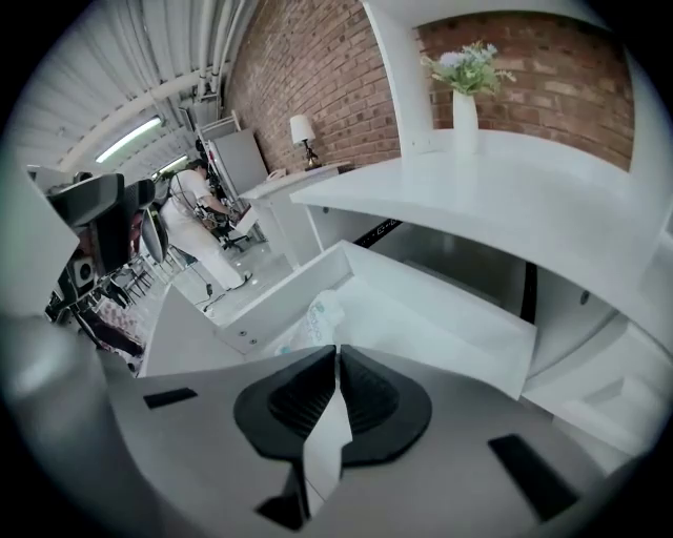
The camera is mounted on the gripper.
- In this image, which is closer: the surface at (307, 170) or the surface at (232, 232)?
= surface at (307, 170)
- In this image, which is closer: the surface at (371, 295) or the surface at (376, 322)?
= surface at (376, 322)
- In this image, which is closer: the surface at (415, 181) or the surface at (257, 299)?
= surface at (415, 181)
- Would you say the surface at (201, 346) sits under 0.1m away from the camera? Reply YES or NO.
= NO
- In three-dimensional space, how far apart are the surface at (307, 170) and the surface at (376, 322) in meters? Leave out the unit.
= 1.17
